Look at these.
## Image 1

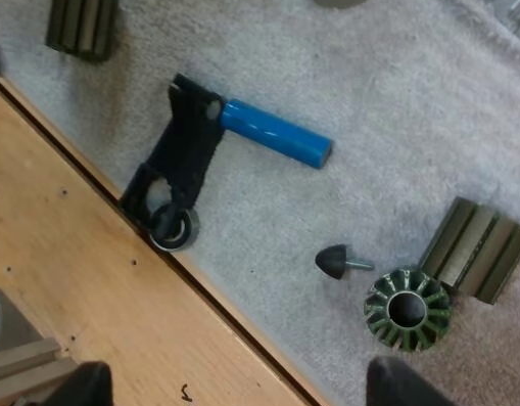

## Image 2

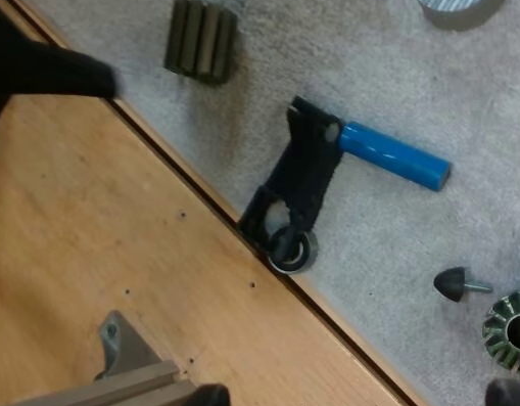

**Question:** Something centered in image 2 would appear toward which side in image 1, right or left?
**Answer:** left

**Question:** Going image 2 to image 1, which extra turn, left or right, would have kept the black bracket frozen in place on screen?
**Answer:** left

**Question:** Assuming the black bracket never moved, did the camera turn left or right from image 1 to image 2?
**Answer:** left

